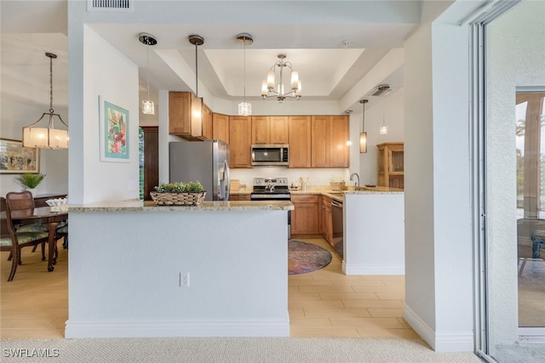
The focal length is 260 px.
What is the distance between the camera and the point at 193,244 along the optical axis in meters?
2.00

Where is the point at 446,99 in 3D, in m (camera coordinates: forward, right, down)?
(1.84, 1.25, -0.59)

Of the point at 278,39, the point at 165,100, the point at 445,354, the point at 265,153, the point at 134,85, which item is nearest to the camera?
the point at 445,354

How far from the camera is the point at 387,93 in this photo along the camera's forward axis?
3.73m

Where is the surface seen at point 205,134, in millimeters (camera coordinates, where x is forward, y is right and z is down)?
(4422, -1157, -811)

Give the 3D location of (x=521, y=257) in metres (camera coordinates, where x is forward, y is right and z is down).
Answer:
(1.95, 1.90, 0.58)

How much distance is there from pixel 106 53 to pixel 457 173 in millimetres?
3026

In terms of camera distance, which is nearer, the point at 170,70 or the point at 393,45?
the point at 393,45

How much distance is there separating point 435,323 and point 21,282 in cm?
423

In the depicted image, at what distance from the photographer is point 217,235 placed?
2.01 metres

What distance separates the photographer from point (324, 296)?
2.62 meters

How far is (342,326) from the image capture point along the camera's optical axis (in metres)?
2.12

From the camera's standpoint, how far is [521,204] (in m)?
1.93

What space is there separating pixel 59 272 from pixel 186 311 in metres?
2.42

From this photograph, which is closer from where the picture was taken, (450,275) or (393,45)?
(450,275)

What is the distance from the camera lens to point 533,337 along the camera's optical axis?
6.37ft

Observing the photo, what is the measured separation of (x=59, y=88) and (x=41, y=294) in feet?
12.5

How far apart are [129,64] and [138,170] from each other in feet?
3.59

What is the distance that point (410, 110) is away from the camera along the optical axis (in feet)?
6.92

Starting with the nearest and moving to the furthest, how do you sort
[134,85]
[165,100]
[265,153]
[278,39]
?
1. [278,39]
2. [134,85]
3. [165,100]
4. [265,153]

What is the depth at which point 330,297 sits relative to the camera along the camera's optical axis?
259 cm

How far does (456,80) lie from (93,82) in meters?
2.81
